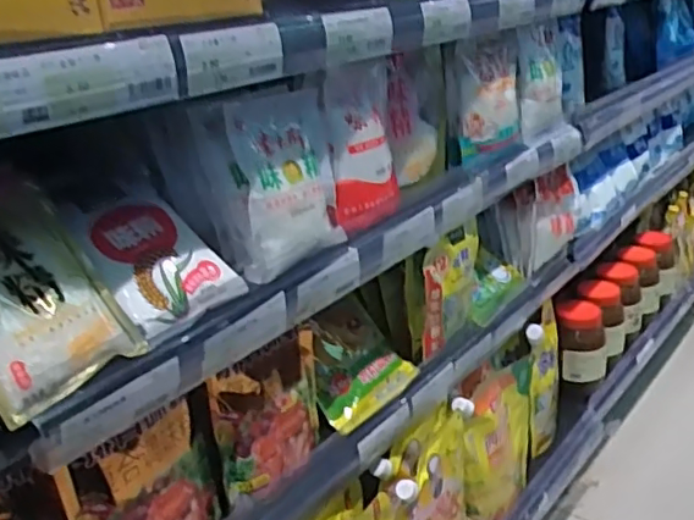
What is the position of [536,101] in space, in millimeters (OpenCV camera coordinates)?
(258, -215, 972)

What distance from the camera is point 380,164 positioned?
0.702m

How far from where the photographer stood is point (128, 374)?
1.720 feet

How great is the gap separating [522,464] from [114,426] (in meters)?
0.692

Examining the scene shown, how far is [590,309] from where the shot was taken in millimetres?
1253

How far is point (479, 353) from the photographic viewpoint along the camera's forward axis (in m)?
0.939

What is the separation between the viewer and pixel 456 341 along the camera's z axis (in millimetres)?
886

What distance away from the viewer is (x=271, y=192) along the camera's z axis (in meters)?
0.584

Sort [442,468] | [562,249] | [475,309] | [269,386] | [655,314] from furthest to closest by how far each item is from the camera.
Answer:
1. [655,314]
2. [562,249]
3. [475,309]
4. [442,468]
5. [269,386]

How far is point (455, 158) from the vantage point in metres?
0.854

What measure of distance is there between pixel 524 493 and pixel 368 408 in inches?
15.52

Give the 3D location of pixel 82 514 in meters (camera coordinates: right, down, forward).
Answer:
(-0.187, 0.180, 0.505)

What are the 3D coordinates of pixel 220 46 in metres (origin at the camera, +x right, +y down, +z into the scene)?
(-0.088, -0.149, 0.500)

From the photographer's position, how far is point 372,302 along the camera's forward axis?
0.825 meters

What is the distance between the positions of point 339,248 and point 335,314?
14.5cm

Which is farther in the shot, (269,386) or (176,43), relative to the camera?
(269,386)

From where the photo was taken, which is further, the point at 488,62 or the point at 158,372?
the point at 488,62

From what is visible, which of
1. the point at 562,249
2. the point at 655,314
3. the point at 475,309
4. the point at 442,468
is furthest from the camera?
the point at 655,314

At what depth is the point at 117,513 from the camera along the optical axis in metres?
0.533

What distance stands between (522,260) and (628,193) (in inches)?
17.83

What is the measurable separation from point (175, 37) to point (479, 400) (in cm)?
62.0

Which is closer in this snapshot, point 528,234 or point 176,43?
point 176,43

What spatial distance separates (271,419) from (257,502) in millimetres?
75
